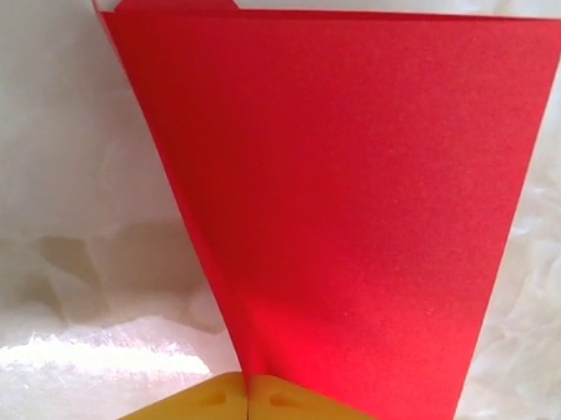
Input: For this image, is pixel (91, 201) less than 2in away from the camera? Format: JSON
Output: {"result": false}
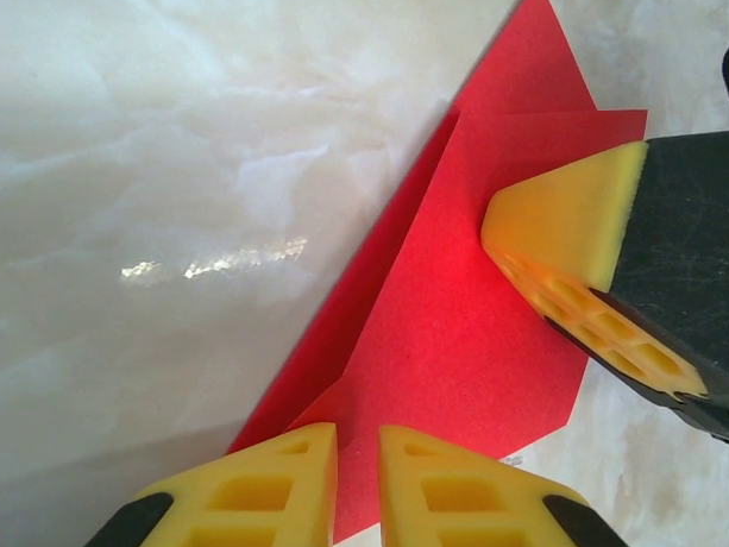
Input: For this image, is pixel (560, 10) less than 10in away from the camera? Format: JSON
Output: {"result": true}
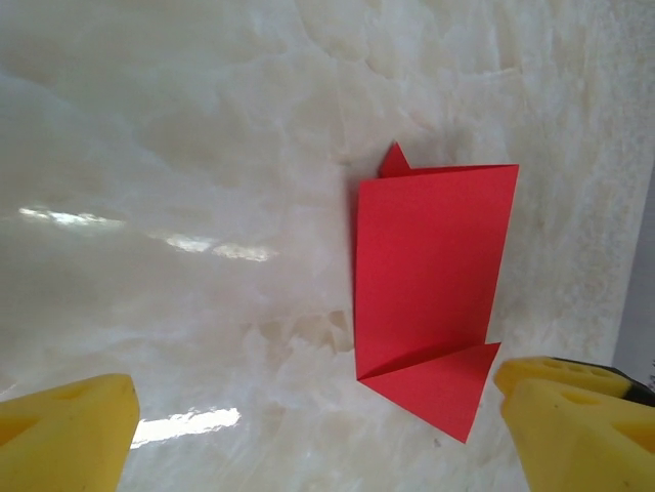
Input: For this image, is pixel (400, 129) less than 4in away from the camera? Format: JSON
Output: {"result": false}
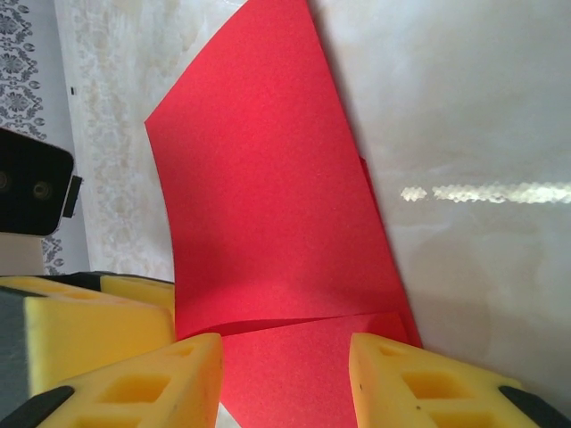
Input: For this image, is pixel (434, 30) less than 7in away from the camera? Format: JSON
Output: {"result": true}
